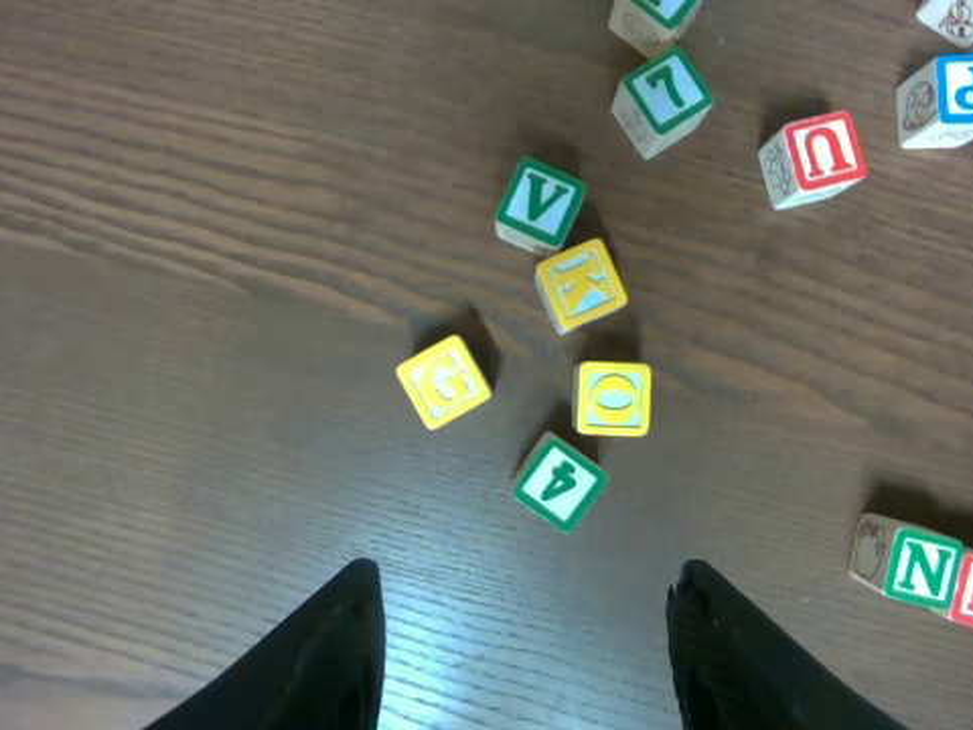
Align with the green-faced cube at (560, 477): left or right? right
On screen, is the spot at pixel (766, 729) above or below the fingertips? below
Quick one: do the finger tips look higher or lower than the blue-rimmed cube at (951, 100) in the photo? lower
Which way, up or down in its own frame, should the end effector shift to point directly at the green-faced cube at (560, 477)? down
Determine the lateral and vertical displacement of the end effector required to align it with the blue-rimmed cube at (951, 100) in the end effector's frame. right by 18.4 centimeters, then up by 5.1 centimeters
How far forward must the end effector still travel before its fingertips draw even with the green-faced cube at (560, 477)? approximately 15.3 centimeters
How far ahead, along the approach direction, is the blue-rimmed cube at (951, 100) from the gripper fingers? approximately 22.9 centimeters
